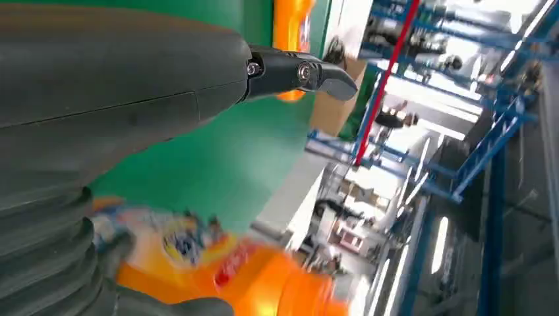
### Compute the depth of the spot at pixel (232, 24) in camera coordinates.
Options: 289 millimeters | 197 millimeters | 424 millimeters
424 millimeters

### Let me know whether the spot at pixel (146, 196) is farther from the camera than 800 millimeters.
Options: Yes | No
No

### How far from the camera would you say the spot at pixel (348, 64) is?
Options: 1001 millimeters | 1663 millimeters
1001 millimeters

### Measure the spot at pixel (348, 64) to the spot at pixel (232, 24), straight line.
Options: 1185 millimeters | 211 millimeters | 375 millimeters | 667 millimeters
667 millimeters

